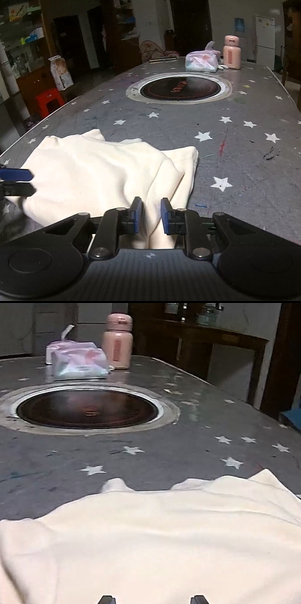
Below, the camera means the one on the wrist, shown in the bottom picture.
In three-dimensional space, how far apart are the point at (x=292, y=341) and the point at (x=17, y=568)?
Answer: roughly 269.7 cm
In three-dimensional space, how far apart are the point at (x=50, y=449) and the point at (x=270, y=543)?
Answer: roughly 26.5 cm
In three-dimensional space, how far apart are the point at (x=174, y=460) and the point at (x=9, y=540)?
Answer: roughly 23.5 cm
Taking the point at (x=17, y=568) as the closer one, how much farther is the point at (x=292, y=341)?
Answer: 221.3 cm more distance.
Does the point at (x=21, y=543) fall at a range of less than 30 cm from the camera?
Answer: yep
